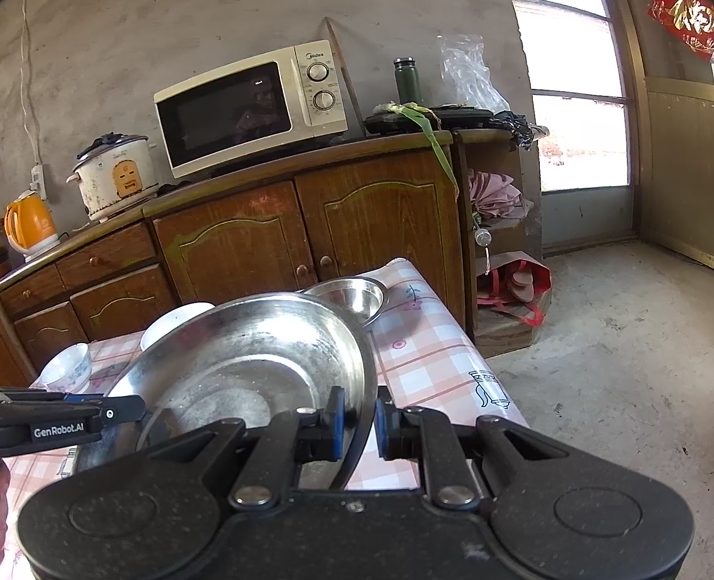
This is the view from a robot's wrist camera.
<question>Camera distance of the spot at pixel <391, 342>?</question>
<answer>47.8 centimetres.</answer>
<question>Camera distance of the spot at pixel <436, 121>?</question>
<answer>70.6 centimetres.</answer>
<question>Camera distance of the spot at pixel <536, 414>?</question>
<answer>80.3 centimetres.</answer>
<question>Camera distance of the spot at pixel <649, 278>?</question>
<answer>122.7 centimetres.</answer>
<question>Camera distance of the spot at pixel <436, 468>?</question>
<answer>6.4 centimetres.</answer>
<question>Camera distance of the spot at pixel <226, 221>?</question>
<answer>77.3 centimetres.</answer>
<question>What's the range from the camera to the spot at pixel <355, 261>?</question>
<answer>85.0 centimetres.</answer>
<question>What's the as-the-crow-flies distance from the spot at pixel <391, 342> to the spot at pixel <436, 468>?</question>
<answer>41.7 centimetres.</answer>
